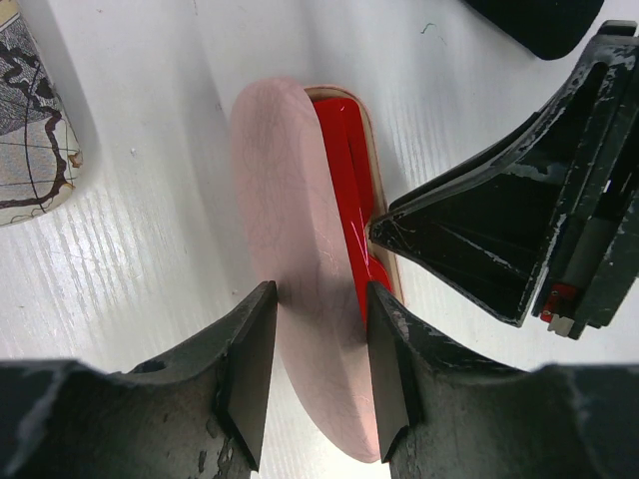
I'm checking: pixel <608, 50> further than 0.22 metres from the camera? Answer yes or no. No
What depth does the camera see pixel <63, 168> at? I'd say 0.140 metres.
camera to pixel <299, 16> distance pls It's 0.187 metres away.
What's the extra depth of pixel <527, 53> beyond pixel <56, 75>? 0.084 metres more distance.
